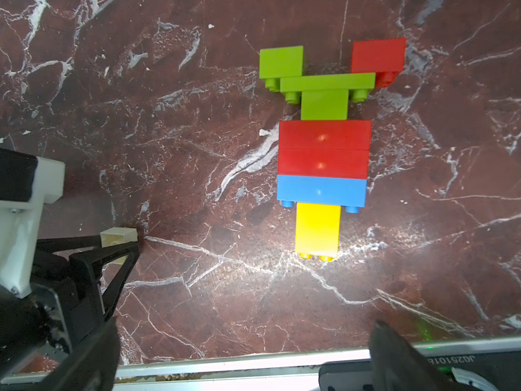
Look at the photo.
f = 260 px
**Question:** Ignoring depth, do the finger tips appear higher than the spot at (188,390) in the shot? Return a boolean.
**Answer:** True

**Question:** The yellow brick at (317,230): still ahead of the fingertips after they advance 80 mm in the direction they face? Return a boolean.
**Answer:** True

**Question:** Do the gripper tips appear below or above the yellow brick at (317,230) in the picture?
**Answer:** Below

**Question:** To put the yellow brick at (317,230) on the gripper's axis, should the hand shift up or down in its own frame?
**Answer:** down

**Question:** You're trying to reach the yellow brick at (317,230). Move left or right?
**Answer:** right

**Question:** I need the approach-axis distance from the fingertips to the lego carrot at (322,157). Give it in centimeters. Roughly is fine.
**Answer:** 12

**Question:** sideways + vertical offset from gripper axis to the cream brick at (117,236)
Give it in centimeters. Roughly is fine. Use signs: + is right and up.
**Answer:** [-14, -8]

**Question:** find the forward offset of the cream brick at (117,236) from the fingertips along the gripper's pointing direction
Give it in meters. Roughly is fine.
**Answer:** 0.16

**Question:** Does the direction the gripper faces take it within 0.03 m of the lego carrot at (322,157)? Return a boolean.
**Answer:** False

